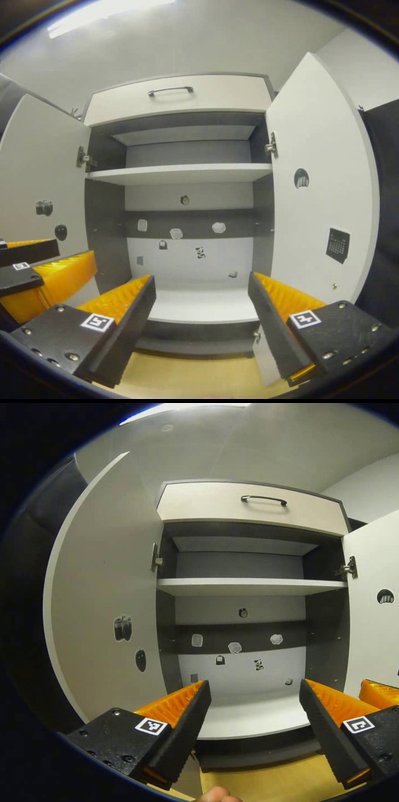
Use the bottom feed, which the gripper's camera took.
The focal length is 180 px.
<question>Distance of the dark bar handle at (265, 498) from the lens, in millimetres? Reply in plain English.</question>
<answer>Relative to the camera, the dark bar handle at (265, 498) sits at a depth of 304 mm.</answer>
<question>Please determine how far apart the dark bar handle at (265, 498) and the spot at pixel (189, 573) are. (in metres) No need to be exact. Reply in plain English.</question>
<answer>The dark bar handle at (265, 498) and the spot at pixel (189, 573) are 0.38 m apart.</answer>
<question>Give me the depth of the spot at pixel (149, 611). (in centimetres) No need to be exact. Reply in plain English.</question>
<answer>The spot at pixel (149, 611) is at a depth of 32 cm.</answer>
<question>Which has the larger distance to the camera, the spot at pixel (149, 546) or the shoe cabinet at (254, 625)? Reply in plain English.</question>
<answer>Between the spot at pixel (149, 546) and the shoe cabinet at (254, 625), the greater distance from the camera belongs to the shoe cabinet at (254, 625).</answer>
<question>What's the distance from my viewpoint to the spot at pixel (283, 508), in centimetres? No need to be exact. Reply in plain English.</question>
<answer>The z-distance from the camera to the spot at pixel (283, 508) is 31 cm.</answer>
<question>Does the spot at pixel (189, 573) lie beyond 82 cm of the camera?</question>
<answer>no</answer>
